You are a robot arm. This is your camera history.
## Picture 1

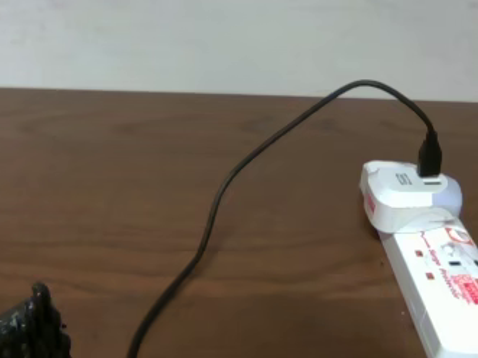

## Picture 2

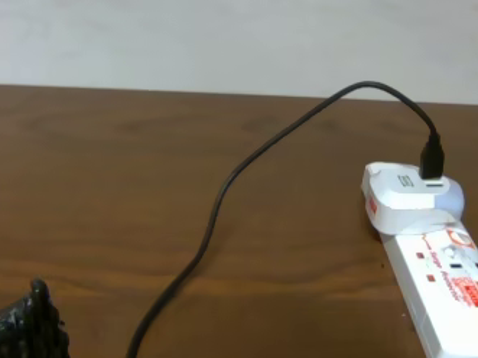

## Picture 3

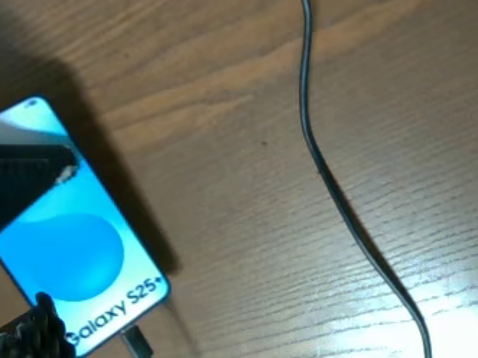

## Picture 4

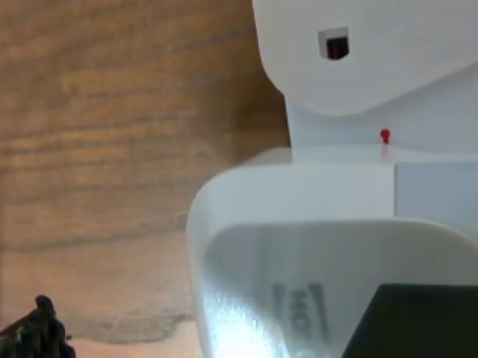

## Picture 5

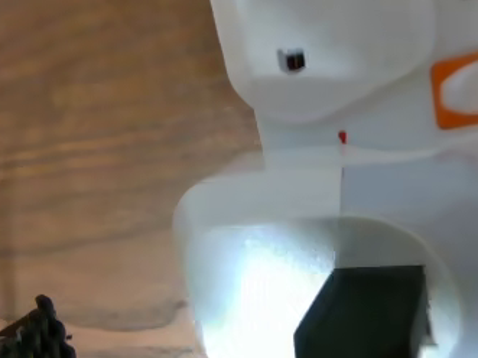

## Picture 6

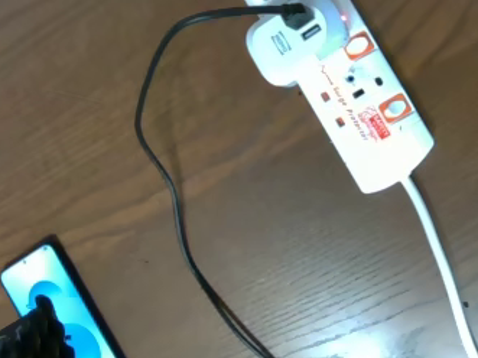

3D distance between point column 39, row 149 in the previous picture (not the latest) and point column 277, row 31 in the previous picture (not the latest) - 11.0 centimetres.
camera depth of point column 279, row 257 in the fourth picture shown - 7.3 centimetres.
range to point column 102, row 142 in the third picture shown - 33.9 centimetres.
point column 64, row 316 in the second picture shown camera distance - 30.9 centimetres.
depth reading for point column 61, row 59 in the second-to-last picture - 16.1 centimetres.
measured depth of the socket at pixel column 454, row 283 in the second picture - 29.2 centimetres.
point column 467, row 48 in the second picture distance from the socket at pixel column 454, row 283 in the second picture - 39.5 centimetres.
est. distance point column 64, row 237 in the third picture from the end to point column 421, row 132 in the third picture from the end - 12.8 centimetres.
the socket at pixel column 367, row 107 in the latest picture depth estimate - 33.8 centimetres.
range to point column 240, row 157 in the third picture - 30.4 centimetres.
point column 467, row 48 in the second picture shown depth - 56.9 centimetres.
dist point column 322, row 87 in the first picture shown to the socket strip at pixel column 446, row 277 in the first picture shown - 36.4 centimetres.
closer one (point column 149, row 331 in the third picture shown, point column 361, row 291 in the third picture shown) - Point column 361, row 291 in the third picture shown.
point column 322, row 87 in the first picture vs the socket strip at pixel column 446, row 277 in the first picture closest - The socket strip at pixel column 446, row 277 in the first picture.
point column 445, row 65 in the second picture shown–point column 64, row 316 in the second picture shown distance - 52.4 centimetres.
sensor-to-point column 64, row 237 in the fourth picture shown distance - 16.9 centimetres.
